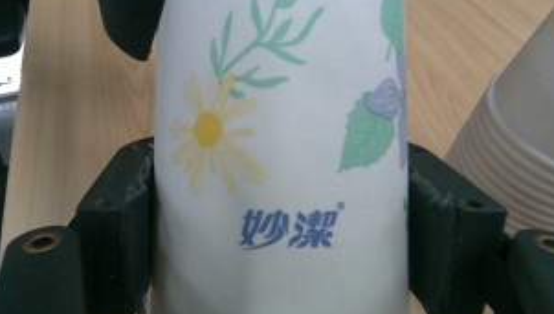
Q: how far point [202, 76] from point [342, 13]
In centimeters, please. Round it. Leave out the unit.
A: 3
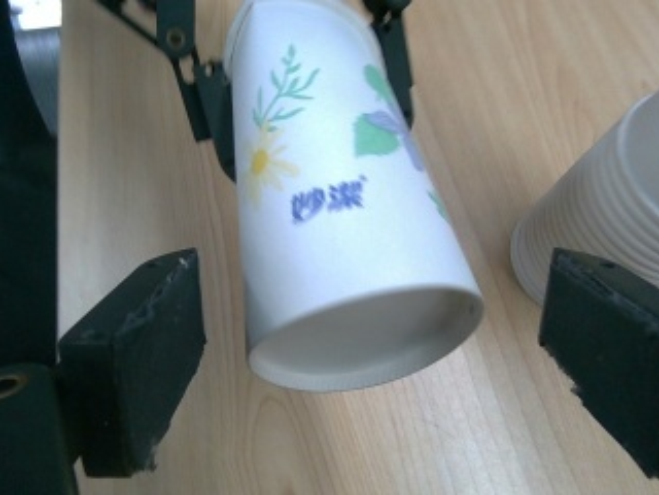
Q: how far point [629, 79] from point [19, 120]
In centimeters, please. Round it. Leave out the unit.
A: 54
